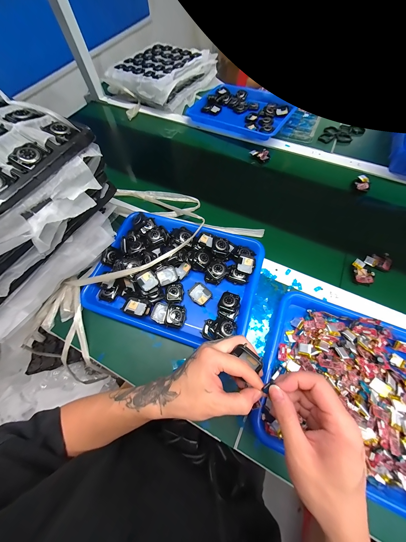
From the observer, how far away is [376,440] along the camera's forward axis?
26.2 centimetres

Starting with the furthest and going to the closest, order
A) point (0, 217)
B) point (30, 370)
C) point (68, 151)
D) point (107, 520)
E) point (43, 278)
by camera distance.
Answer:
point (30, 370), point (43, 278), point (68, 151), point (0, 217), point (107, 520)

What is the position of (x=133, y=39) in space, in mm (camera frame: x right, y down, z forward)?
(-479, -1588, 1294)

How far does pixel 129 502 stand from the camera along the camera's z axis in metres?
0.224

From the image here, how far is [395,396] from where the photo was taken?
0.296 metres

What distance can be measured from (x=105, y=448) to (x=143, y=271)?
0.911 ft

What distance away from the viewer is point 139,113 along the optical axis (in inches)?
27.52

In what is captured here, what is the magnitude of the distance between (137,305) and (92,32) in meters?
1.674

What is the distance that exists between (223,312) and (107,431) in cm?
24.5

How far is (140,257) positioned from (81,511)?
1.140 ft

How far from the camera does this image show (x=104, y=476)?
9.24 inches

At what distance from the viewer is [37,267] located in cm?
30.7

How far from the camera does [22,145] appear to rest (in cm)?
25.8

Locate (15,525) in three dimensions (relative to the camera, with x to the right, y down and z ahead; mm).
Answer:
(-166, 225, 167)

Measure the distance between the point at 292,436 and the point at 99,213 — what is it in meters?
0.444

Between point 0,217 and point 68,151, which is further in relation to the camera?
point 68,151

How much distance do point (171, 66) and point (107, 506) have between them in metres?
1.093

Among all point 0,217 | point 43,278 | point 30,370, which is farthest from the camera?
point 30,370

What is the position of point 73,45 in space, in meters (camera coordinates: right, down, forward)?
(-0.408, -0.709, 0.591)

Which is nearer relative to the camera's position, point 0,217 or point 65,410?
point 0,217

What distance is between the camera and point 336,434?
165 millimetres

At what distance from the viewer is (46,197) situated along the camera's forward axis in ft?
0.879

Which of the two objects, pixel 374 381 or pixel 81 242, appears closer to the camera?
pixel 374 381
